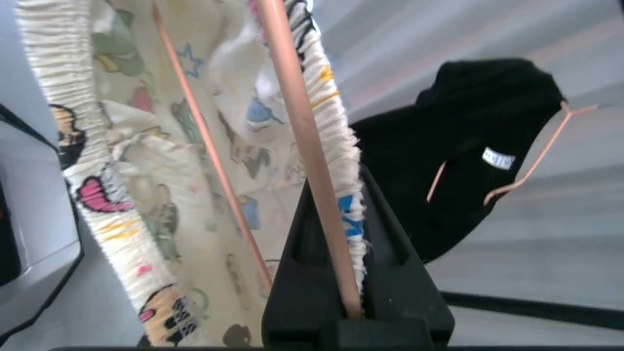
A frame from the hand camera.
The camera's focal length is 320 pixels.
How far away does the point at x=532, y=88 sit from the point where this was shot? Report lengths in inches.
around 15.6 in

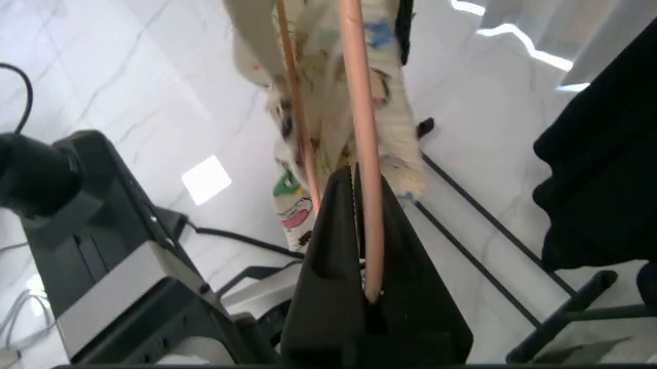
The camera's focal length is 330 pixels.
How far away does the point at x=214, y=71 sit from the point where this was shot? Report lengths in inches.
around 59.1 in

